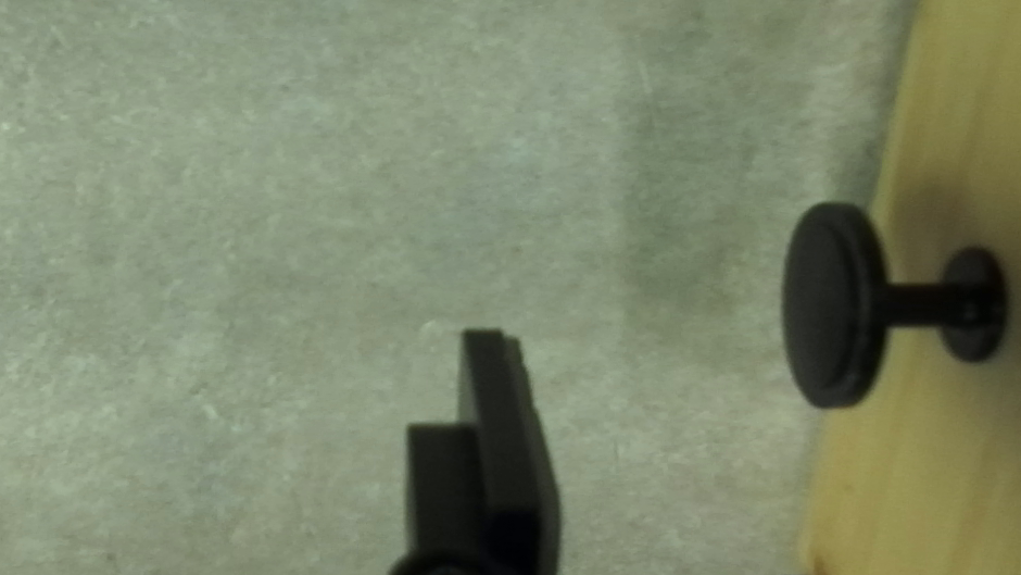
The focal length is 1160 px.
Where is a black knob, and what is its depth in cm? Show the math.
Position in the image: (847, 305)
Endpoints: (783, 305), (1006, 305)
Size in the image = 1006 - 783 = 223 px
Actual size ~ 3.2 cm
Depth = focal length * actual size / size in the image = 1160 * 3.2 / 223 = 16.6 cm
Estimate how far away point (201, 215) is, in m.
0.202
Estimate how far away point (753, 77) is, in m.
0.197
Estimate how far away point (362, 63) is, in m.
0.191
